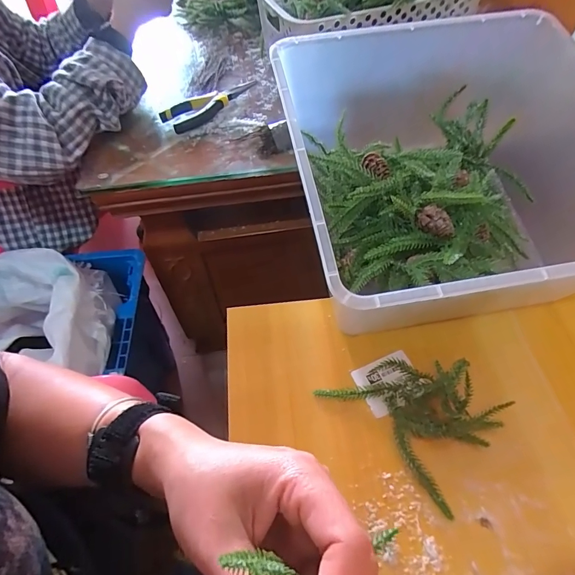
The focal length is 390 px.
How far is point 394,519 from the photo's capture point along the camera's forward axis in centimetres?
30.4

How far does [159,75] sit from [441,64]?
687mm

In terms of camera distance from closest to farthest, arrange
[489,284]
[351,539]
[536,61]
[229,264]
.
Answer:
[351,539] < [489,284] < [536,61] < [229,264]

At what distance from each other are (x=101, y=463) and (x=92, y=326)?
0.432m

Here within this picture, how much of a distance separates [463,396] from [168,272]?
0.515 m

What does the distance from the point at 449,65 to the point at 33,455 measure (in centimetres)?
53.3

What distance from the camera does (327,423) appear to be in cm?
35.1

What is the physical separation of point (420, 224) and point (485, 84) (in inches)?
9.73

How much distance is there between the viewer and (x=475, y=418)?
1.042 feet

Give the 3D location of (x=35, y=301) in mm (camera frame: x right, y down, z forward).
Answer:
(-457, 25, 706)

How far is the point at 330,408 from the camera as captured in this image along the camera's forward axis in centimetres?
35.8

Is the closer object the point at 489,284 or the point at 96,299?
the point at 489,284

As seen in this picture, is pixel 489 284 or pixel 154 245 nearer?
pixel 489 284

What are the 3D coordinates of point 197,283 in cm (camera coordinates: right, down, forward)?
(-16.3, -0.7, 70.8)

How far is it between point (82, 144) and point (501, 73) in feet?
1.768

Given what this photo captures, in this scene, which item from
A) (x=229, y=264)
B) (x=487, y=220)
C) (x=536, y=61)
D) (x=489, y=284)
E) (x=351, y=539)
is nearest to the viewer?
(x=351, y=539)

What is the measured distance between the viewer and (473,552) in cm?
29.0

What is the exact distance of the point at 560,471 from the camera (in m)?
0.318

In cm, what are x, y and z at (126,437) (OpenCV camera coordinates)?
(-9.3, 8.7, 22.5)

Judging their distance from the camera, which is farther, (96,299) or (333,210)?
(96,299)

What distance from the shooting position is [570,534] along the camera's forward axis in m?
0.293

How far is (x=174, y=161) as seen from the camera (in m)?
0.528

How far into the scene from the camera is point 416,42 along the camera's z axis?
41.4 cm
